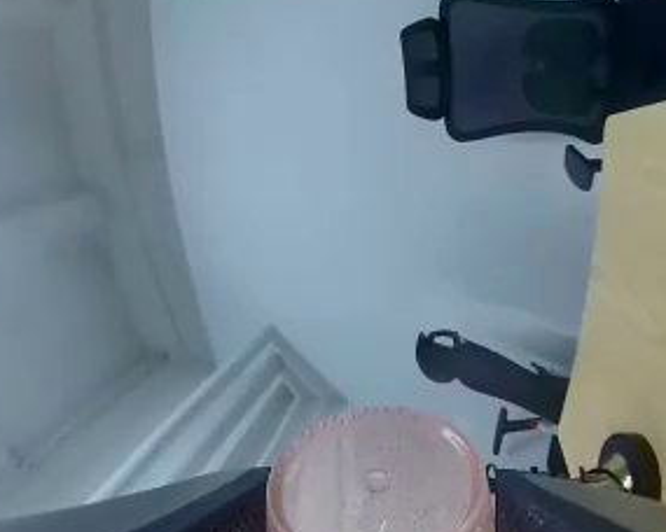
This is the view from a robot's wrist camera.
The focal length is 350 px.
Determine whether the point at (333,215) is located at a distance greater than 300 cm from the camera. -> no
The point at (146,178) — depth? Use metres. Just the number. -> 2.101
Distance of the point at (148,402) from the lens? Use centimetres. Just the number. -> 216.3
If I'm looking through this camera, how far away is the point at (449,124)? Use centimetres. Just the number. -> 122.6
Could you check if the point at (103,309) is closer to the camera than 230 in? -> yes
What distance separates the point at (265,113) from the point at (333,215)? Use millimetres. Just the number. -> 589
